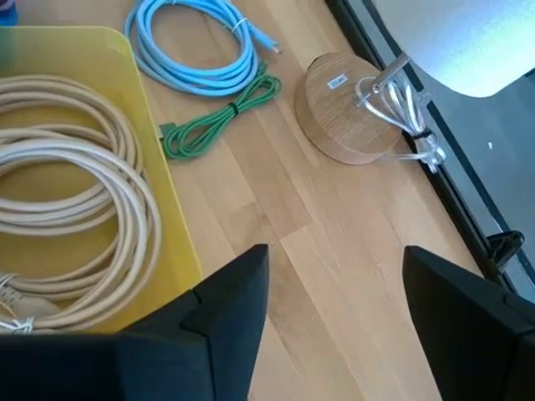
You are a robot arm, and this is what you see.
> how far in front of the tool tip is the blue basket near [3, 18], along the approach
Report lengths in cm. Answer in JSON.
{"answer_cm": 21.2}
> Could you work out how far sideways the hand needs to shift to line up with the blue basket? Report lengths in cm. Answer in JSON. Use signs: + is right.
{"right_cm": -24.4}
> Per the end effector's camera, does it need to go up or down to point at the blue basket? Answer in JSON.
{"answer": "up"}
